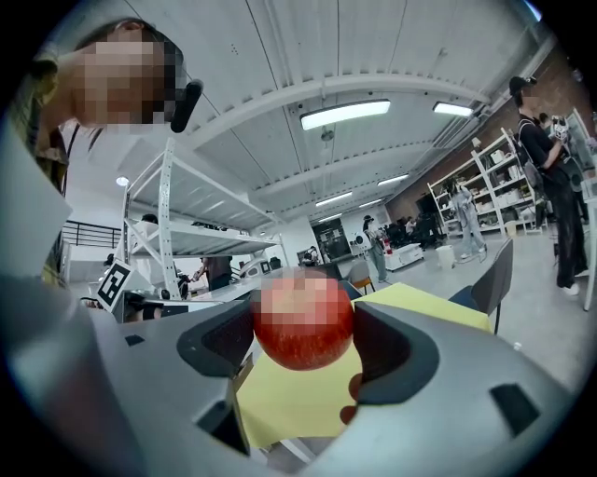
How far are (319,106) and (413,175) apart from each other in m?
4.59

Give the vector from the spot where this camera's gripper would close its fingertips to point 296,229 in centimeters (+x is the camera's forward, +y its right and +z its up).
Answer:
(520.3, -19.5, 24.5)

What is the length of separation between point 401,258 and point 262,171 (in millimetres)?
3823

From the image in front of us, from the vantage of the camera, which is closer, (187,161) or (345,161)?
(187,161)

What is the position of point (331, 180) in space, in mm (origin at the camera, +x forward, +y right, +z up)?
(3887, 869, 1577)

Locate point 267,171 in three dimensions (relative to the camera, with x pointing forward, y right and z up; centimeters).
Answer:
(276.4, -71.5, 131.4)

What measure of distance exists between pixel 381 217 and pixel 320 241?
8.112ft

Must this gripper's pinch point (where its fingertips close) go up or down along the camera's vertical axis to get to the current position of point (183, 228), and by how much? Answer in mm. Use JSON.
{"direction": "up", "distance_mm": 85}

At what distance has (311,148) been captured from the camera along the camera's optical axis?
2443 millimetres

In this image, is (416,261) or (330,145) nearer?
(330,145)

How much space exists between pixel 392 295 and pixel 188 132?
264.4 cm

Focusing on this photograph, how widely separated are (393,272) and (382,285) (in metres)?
0.78

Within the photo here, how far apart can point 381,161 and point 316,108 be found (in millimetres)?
2772

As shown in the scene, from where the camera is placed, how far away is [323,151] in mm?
2249

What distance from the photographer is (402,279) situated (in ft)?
8.10

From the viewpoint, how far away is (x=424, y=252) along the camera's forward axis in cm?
340.7

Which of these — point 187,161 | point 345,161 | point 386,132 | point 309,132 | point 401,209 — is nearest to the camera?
point 187,161

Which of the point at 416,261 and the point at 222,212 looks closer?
the point at 222,212

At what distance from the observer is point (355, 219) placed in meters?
5.01

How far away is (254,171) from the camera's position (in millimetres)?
2613

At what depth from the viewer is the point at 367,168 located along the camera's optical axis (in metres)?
3.66

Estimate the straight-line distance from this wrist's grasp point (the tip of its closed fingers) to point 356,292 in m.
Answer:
1.12

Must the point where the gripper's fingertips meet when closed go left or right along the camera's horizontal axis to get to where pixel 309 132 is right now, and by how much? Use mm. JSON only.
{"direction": "right", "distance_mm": 134}

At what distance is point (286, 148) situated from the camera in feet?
7.44

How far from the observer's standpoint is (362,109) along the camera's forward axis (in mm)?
1337

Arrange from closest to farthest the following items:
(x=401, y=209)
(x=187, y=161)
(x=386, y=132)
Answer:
1. (x=187, y=161)
2. (x=386, y=132)
3. (x=401, y=209)

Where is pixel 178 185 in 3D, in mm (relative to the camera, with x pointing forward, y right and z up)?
(838, -929, 370)
